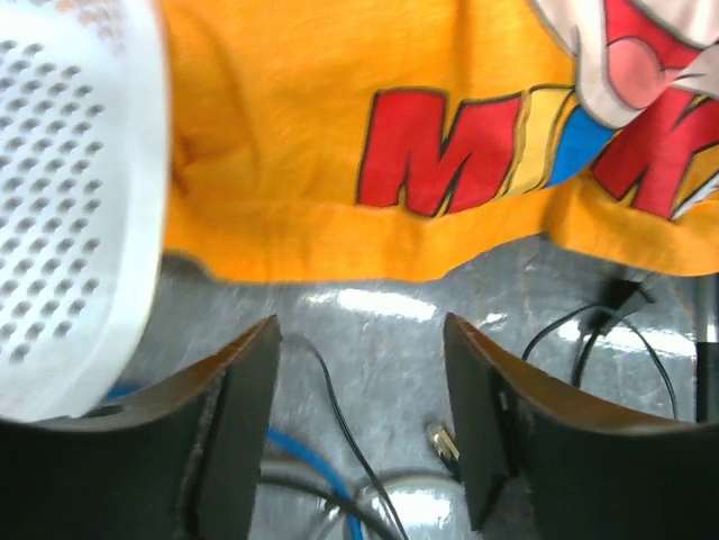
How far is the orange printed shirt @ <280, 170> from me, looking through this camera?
20 cm
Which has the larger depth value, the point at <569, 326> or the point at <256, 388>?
the point at <569, 326>
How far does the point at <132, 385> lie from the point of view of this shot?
22 cm
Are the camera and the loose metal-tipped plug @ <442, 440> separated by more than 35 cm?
no
